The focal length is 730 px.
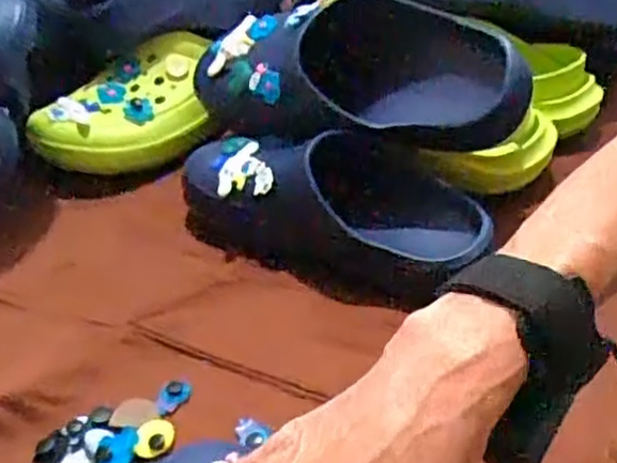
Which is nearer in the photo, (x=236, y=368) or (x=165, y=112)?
(x=236, y=368)

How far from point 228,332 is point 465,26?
285 mm

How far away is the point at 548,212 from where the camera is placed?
0.291 meters

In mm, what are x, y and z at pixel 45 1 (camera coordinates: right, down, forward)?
(-233, -208, 696)

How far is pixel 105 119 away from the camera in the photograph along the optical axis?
0.676 metres

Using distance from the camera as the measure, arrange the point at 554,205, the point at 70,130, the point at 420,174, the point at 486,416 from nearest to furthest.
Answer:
1. the point at 486,416
2. the point at 554,205
3. the point at 420,174
4. the point at 70,130

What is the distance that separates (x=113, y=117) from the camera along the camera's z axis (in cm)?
67.8

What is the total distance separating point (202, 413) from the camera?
1.598 feet

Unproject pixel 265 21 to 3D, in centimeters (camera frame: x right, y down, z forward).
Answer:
(-3.4, -17.8, 62.6)

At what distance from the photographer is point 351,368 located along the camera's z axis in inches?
19.29

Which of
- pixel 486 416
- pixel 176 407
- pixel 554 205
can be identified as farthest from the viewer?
pixel 176 407

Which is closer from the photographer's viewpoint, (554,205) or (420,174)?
(554,205)

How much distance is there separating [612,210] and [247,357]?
0.304 m

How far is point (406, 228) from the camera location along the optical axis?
55.7cm

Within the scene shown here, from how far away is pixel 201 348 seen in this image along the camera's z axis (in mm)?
524

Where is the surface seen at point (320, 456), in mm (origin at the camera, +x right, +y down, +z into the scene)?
(5, 80, 264)

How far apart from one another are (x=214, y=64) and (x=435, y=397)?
0.460 metres

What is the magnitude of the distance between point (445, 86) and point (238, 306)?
0.223 m

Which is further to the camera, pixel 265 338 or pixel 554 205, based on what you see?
pixel 265 338

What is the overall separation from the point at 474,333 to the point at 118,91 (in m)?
0.523

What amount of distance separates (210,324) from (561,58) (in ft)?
1.322

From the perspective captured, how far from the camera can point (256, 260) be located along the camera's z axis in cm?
58.6

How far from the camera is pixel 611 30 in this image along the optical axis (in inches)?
25.72
